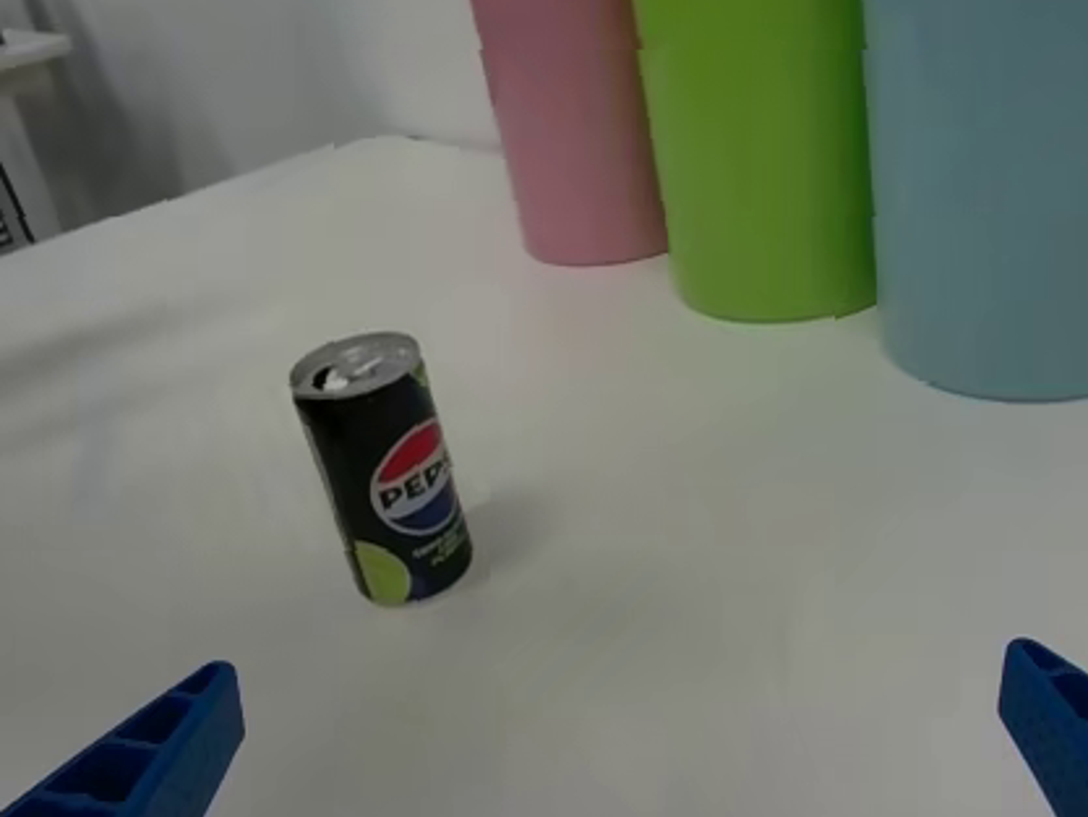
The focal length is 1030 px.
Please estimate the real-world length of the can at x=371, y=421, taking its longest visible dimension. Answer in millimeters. 112mm
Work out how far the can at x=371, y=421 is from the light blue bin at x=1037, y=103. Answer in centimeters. 30.5cm
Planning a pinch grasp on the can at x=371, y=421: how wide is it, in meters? 0.047m
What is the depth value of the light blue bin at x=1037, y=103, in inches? 17.0in
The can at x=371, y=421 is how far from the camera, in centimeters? 38.5cm
